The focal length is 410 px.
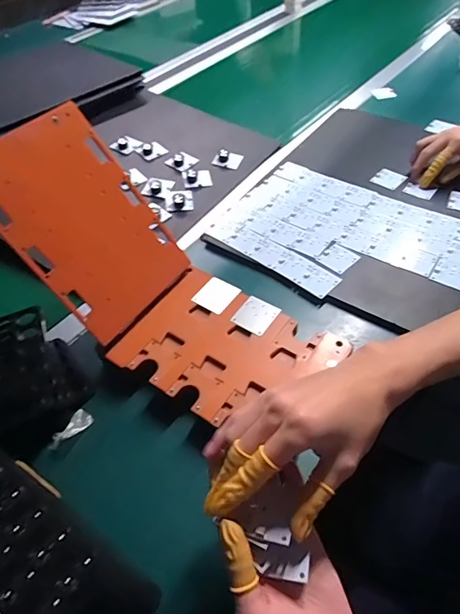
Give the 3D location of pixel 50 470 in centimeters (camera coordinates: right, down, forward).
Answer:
(-18.6, 17.0, 42.6)

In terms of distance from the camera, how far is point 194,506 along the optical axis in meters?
0.411

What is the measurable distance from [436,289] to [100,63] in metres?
1.481

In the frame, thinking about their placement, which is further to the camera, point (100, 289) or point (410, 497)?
point (410, 497)

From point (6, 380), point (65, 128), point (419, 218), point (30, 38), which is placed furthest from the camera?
point (30, 38)

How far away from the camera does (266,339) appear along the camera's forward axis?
47.5 cm

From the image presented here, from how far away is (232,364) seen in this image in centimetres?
45.9

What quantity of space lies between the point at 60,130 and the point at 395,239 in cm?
45.5

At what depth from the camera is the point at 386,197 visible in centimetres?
65.2

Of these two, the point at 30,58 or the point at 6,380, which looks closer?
the point at 6,380

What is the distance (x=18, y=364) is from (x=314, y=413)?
0.295 metres

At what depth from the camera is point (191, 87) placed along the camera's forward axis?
4.814 feet

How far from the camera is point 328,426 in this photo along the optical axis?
0.278 metres

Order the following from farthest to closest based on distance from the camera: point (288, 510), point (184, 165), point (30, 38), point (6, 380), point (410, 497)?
point (30, 38), point (184, 165), point (410, 497), point (6, 380), point (288, 510)

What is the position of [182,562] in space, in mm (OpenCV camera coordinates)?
(-45, 240, 387)

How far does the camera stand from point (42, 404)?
42.0cm

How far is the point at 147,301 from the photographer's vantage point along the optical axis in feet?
1.658

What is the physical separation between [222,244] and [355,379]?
361mm

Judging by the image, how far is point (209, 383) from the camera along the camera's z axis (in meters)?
0.446

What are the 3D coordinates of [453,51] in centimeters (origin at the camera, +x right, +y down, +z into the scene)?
(48.4, -55.3, 88.9)

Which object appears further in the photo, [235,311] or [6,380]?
[235,311]

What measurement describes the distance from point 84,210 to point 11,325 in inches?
5.94

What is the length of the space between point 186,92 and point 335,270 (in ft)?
3.964
